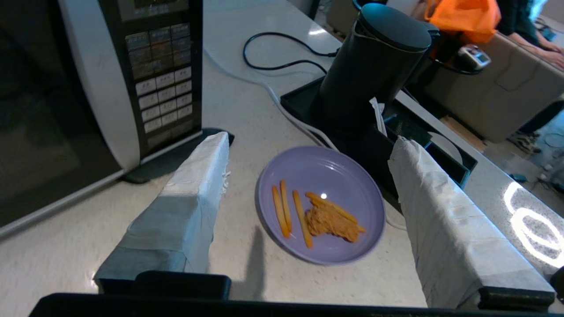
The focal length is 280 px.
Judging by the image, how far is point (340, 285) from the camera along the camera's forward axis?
0.375 metres

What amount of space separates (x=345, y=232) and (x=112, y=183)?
1.096 feet

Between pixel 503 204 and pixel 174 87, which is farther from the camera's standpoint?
pixel 503 204

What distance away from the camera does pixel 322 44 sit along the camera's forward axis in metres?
0.755

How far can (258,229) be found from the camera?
0.388 meters

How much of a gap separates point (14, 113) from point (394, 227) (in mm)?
477

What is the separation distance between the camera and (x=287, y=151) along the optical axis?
1.479ft

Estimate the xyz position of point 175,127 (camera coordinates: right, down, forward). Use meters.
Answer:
(-0.136, -0.042, 0.355)

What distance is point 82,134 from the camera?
27.0cm

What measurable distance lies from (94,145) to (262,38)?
20.62 inches

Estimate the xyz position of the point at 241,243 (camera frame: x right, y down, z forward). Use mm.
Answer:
(-56, 109, 371)

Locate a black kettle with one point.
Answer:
(370, 66)

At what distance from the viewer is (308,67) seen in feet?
2.192

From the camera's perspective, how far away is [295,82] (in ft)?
2.032

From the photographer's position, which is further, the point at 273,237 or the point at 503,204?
the point at 503,204

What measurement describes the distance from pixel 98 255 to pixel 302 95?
0.436 m

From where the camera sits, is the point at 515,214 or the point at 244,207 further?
the point at 515,214

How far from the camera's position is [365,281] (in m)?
0.389
